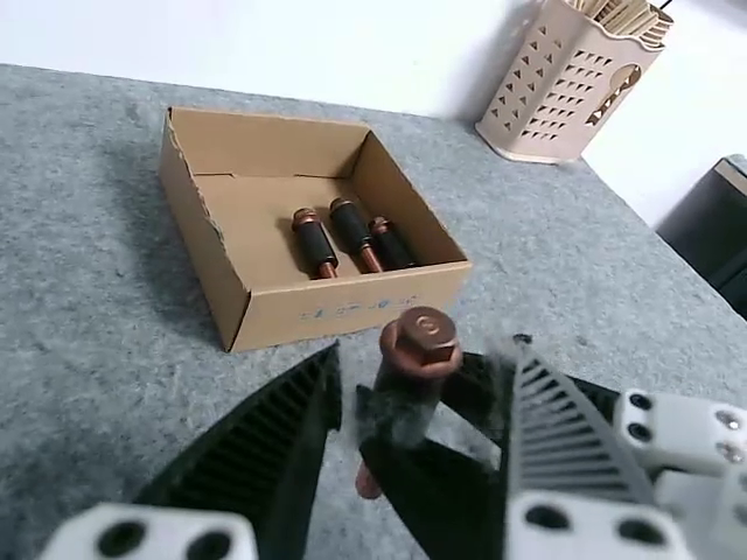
spatial distance the bolt at 426,331 to the box at 237,174 (centimeters): 29
depth at the box at 237,174 (centimeters): 38
